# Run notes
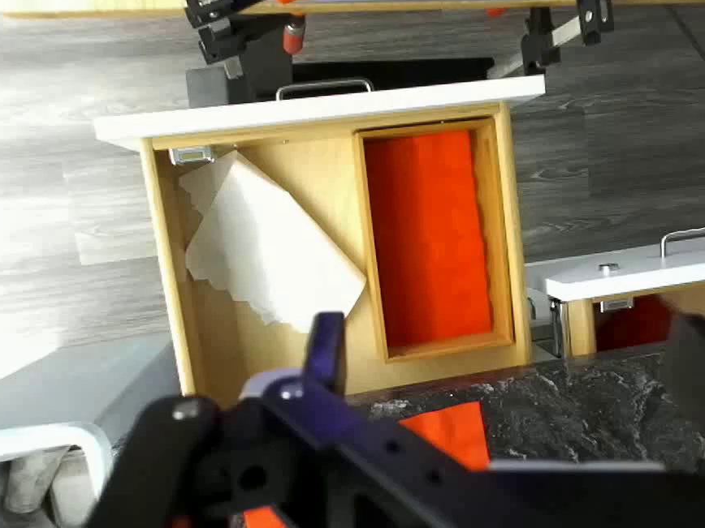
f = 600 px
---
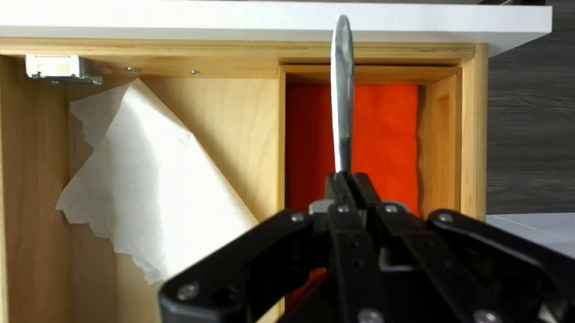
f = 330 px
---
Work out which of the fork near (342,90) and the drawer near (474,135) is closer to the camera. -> The fork
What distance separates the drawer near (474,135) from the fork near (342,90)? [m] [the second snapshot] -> 0.16 metres
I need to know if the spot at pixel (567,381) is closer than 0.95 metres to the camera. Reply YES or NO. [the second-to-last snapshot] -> YES
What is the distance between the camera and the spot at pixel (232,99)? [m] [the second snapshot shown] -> 0.33 metres
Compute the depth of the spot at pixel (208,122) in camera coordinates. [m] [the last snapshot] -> 0.33 metres
